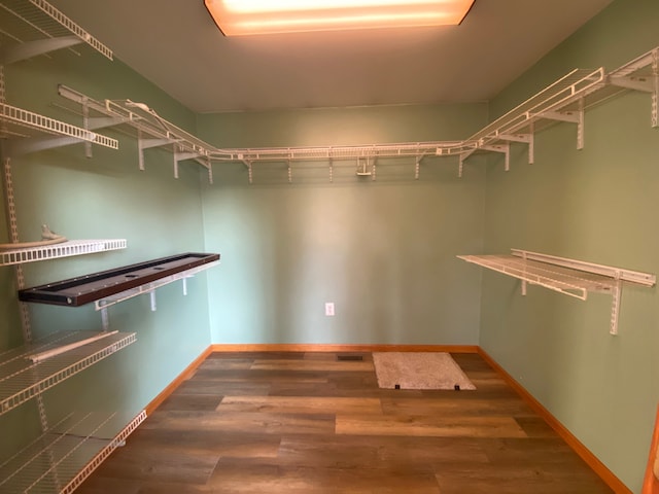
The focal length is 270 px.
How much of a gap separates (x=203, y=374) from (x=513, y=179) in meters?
3.01

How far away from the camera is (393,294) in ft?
8.68

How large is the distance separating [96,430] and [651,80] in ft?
9.81

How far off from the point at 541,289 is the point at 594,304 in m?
0.39

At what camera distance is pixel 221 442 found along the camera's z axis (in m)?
1.66

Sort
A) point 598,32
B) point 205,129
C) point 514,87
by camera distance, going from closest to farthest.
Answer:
point 598,32 → point 514,87 → point 205,129

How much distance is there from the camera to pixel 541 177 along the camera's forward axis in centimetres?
180

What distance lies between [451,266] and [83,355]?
2.63 metres

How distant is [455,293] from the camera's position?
2.62 m

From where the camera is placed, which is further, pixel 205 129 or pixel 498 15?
pixel 205 129

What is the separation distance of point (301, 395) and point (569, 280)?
1.84 metres

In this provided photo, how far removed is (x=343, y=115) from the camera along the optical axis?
2490 mm

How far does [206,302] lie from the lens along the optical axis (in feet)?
8.86

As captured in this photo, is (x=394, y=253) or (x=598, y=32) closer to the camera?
(x=598, y=32)

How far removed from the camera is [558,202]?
1.67 meters

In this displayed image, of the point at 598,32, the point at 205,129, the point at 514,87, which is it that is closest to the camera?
the point at 598,32

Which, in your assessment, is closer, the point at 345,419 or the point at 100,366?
the point at 100,366

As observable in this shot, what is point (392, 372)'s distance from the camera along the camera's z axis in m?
2.34

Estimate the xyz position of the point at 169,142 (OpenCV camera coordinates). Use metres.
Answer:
(-1.07, -0.70, 1.83)

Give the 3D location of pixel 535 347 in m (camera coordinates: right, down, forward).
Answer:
(1.42, 0.69, 1.89)

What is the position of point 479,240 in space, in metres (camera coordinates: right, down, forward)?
(1.40, -0.06, 2.56)

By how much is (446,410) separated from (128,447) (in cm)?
203

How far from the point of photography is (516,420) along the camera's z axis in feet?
5.90
